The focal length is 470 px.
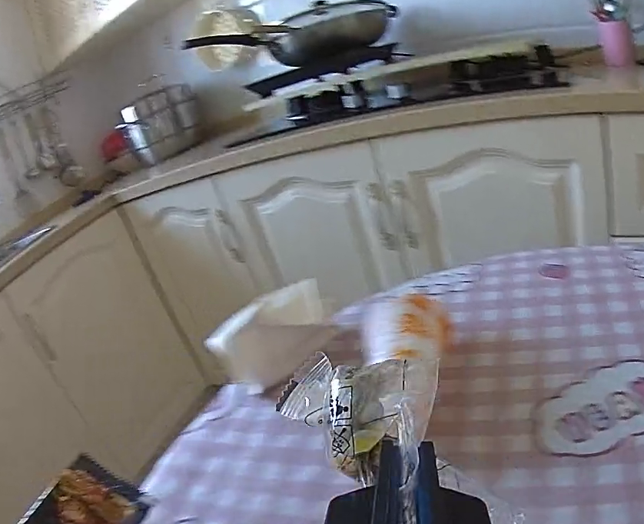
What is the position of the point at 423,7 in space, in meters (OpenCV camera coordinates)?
(0.253, -0.740, 1.202)

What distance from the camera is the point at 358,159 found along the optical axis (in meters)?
0.90

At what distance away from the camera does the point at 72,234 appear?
1180mm

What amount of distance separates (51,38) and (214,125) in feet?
2.68

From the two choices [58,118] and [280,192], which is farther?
[58,118]

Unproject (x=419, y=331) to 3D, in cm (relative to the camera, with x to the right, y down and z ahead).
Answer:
(5.8, 4.1, 27.6)

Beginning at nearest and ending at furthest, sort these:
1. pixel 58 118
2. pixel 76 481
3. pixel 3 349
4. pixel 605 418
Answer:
1. pixel 76 481
2. pixel 605 418
3. pixel 3 349
4. pixel 58 118

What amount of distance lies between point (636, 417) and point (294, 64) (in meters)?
1.10

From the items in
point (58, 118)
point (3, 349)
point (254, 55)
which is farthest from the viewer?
point (58, 118)

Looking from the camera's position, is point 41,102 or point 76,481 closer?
point 76,481

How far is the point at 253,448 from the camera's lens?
0.30 metres

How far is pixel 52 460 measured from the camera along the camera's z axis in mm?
1041

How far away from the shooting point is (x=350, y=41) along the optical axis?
3.462ft

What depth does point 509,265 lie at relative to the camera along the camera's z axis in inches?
15.45

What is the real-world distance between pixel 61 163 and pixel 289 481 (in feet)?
6.05

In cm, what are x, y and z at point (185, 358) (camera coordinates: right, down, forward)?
(-45.5, 30.0, 149.8)

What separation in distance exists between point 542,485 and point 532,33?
4.077 feet

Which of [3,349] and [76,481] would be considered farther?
[3,349]

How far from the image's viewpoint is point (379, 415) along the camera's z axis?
145 mm

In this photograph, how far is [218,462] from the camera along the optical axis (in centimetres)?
29.8

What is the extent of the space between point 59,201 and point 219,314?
0.92 m

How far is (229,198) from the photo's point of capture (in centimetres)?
110.6

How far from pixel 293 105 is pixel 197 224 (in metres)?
0.40
